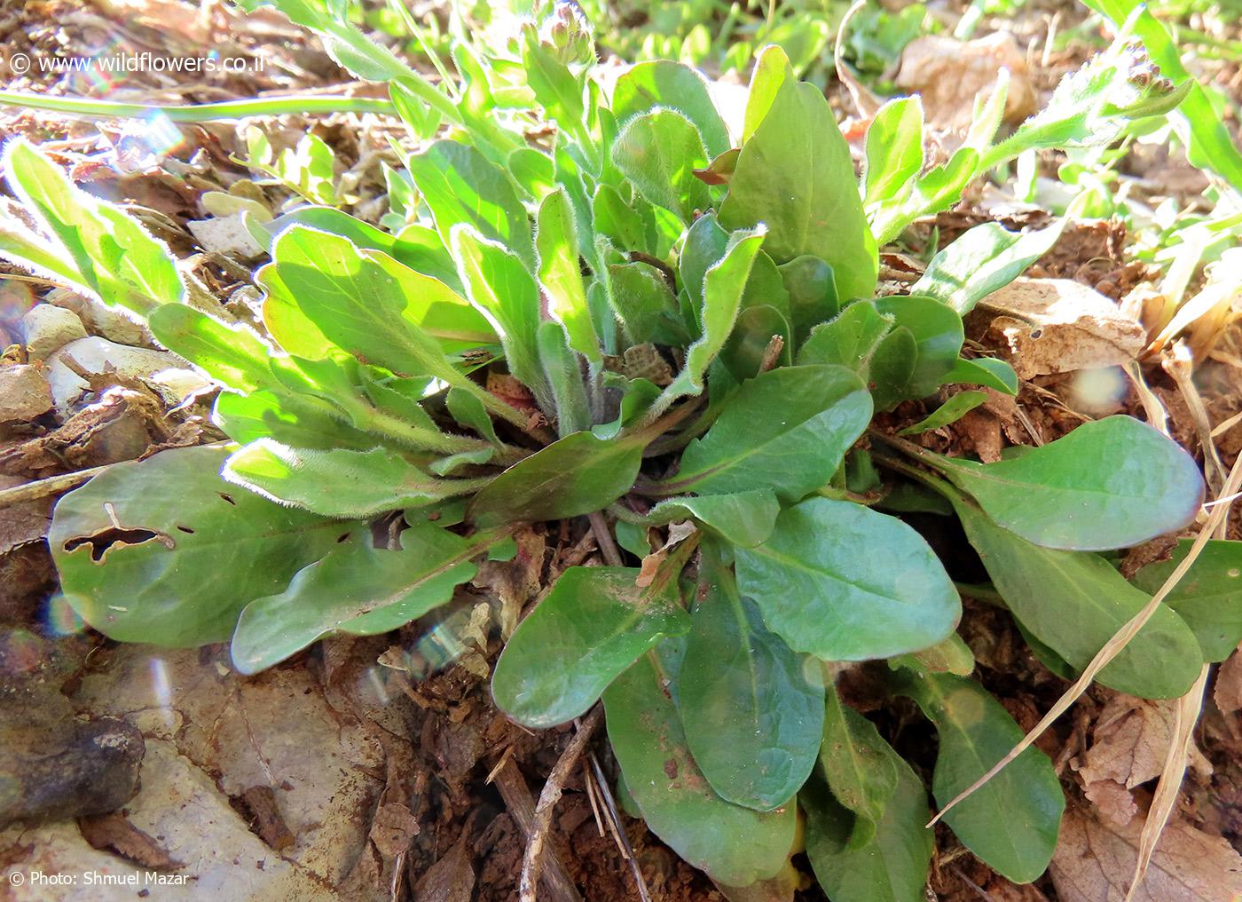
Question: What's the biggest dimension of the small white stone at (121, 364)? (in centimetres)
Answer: ~4.1 centimetres

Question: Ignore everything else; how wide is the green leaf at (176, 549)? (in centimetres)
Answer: ~4.3 centimetres

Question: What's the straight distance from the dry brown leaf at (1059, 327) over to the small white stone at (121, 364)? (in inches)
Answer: ~9.5 inches

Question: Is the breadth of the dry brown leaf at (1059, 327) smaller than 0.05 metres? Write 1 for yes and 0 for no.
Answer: 1

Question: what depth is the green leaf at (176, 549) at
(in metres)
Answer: ~0.220 metres

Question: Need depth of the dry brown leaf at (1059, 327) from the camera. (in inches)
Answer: ~10.0 inches

